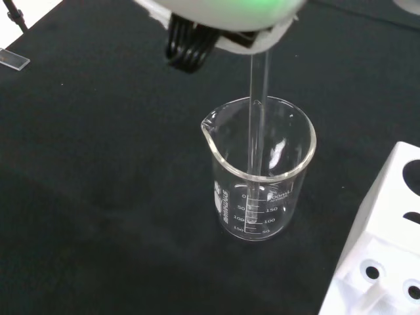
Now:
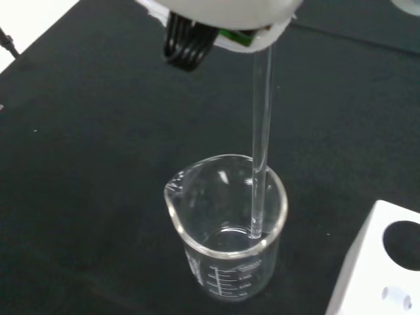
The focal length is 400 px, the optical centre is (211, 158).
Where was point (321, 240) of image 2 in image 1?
[336, 192]
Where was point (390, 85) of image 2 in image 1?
[401, 60]
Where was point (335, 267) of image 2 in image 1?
[349, 215]
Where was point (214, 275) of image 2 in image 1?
[243, 206]
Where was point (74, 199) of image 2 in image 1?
[100, 147]
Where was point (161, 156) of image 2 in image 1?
[183, 113]
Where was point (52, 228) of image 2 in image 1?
[79, 172]
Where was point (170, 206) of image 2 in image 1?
[208, 138]
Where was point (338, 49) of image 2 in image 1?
[352, 25]
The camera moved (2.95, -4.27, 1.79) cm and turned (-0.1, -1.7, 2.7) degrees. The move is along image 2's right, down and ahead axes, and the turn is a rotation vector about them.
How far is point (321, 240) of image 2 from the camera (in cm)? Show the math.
Same point in image 1: (336, 192)
Lens distortion: small
Corrected for the turn = (336, 192) rotated by (0.1, 1.7, -2.7) degrees = (351, 185)
Disparity in y = 185 - 240 = -55 px
Pixels from centre = 185 - 158 = 27 px
Depth = (focal length * move down - pixels from centre * move ahead) / disparity = (400 * (-4.27) - 27 * 1.79) / (-55) = (-1708 - 48.33) / (-55) = -1756.33 / (-55) = 31.9 cm
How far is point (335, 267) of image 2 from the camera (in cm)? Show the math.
Same point in image 1: (349, 215)
Lens distortion: small
Corrected for the turn = (349, 215) rotated by (0.1, 1.7, -2.7) degrees = (365, 208)
Disparity in y = 208 - 267 = -59 px
Pixels from centre = 208 - 158 = 50 px
Depth = (focal length * move down - pixels from centre * move ahead) / disparity = (400 * (-4.27) - 50 * 1.79) / (-59) = (-1708 - 89.5) / (-59) = -1797.5 / (-59) = 30.5 cm
